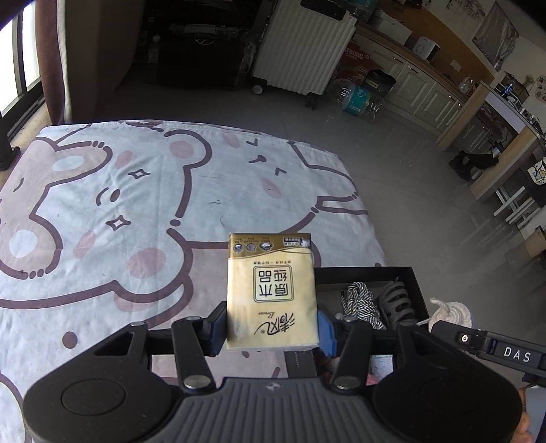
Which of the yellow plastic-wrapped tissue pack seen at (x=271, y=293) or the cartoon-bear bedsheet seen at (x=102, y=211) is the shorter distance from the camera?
The yellow plastic-wrapped tissue pack.
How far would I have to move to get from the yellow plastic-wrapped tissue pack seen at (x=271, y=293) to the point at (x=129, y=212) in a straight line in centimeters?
~27.7 cm.
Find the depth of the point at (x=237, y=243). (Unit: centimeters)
~15.1 cm.
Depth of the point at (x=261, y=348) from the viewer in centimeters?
~12.7 cm.
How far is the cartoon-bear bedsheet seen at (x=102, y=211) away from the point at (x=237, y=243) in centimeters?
~27.1 cm.
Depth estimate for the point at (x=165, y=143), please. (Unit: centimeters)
~40.4 cm.
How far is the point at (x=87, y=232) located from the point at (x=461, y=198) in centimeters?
~172.6 cm.
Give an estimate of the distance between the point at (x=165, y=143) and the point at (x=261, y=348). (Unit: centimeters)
~41.5 cm.
